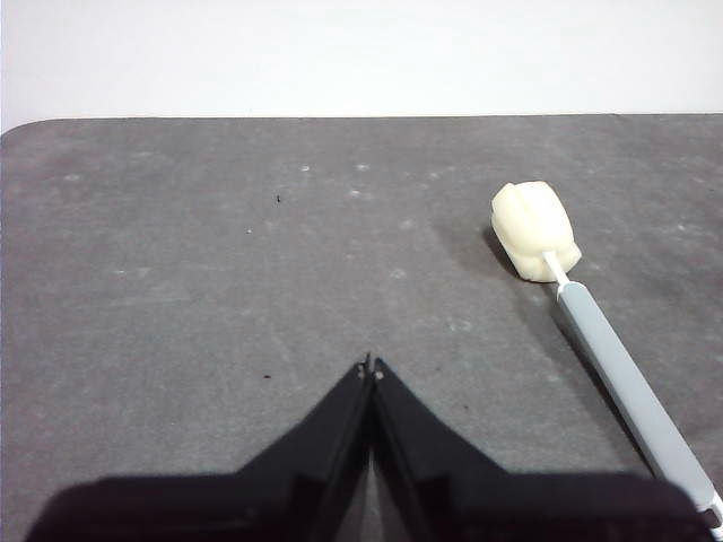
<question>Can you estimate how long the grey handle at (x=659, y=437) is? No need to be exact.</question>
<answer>Approx. 0.15 meters</answer>
